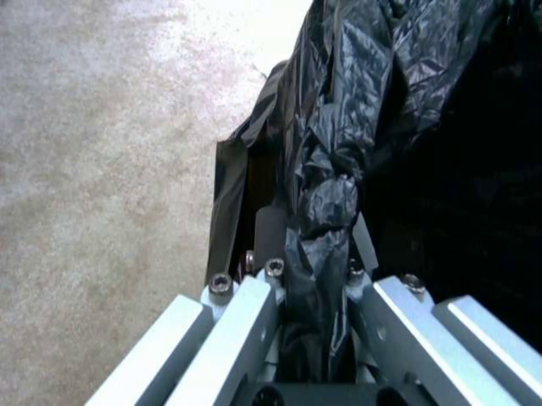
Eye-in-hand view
- Estimate the distance from the camera to the spot at (350, 49). A rough figure will do.
- 9 centimetres
- What distance separates the crinkled black bag at pixel (339, 141) from the camera? A rough figure will do.
- 9 centimetres
- Estimate depth: the spot at (108, 125). A rough figure will do.
- 52 centimetres
- Can you tell how far the spot at (526, 175) is from the camera? A rough figure will do.
- 16 centimetres
- What's nearer the camera in this picture, the spot at (151, 130) or the spot at (129, 270)?
- The spot at (129, 270)
- Range to the spot at (311, 141)? A rough figure will do.
- 10 centimetres
